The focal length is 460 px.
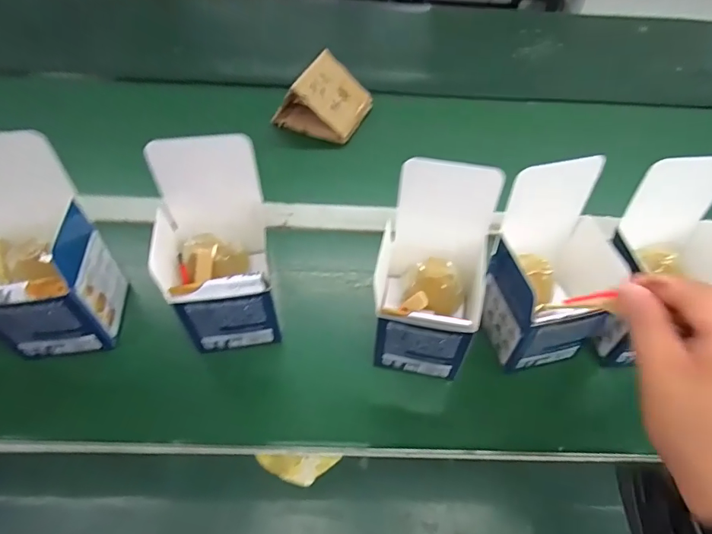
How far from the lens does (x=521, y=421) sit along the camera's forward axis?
44.9 cm

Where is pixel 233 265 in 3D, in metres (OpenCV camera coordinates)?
(-0.111, -0.001, 0.425)

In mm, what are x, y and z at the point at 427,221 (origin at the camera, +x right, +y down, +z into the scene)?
(64, -40, 397)

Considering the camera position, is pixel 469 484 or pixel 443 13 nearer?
pixel 469 484

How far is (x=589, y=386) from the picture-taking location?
1.420 ft

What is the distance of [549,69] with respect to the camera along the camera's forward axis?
81.4 cm

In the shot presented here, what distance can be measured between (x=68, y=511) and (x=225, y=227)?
269 millimetres

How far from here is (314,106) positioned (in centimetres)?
62.3

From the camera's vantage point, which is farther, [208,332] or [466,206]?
[208,332]

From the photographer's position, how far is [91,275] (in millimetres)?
421

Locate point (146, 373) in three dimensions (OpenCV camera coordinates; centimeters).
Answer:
(-26.2, 13.4, 59.1)

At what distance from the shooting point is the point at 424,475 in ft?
1.240

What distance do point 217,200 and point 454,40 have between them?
723mm

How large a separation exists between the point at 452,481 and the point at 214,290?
25.3 centimetres

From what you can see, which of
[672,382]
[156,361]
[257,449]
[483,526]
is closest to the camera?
[672,382]

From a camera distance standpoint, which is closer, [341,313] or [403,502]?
[403,502]

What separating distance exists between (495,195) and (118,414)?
52.1 cm

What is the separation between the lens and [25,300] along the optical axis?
0.389m

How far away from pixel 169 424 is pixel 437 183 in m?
0.482

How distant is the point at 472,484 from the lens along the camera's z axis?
1.221ft

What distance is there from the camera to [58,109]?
86.6 centimetres

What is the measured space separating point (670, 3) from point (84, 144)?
83.32 inches

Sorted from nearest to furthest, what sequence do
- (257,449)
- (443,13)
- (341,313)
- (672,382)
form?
(672,382)
(257,449)
(341,313)
(443,13)
